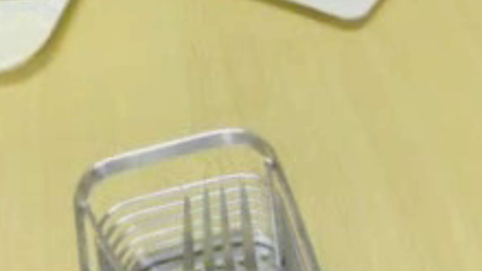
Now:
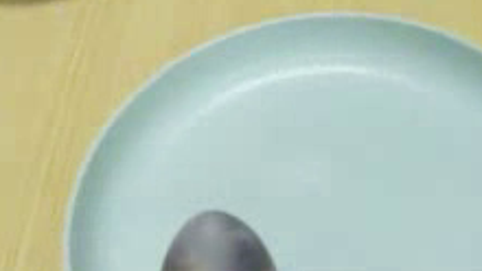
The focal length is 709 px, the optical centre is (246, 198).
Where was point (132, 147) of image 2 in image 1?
out of view
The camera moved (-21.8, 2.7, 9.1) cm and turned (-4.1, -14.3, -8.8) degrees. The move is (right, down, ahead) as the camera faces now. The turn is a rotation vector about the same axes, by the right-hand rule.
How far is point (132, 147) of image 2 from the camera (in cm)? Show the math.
Match in image 1: out of view, so can't triangulate
Depth: about 30.6 cm
